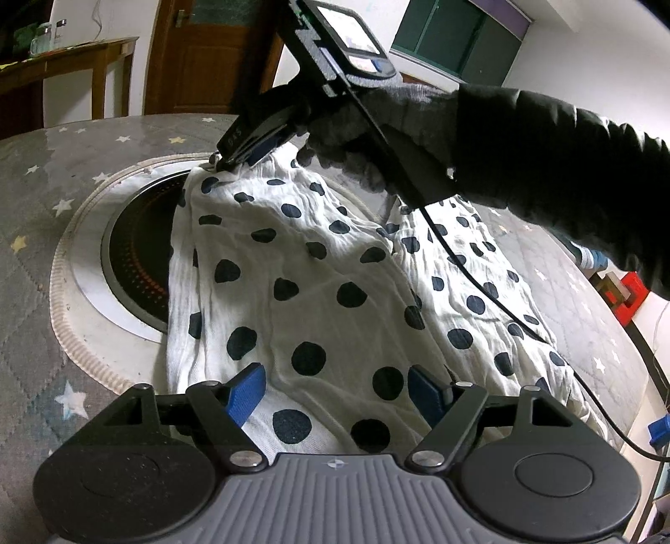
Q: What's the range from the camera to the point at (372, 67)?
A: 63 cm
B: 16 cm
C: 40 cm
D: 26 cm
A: B
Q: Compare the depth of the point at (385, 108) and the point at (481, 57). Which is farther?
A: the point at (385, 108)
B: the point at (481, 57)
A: B
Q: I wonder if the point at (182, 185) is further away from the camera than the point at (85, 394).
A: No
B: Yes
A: B
